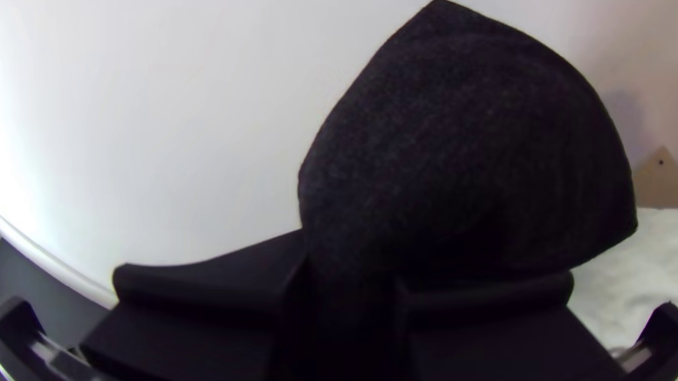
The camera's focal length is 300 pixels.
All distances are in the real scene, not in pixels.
Compute the norm of the vector from the spot at (292, 42) to the spot at (162, 48). Round it.
14 cm.
Depth ordering question: the spot at (238, 41) in front of the spot at (332, 78) relative to the camera?
Yes.
How far is the spot at (162, 48) from where the picture was taken? Round it.
24 cm.
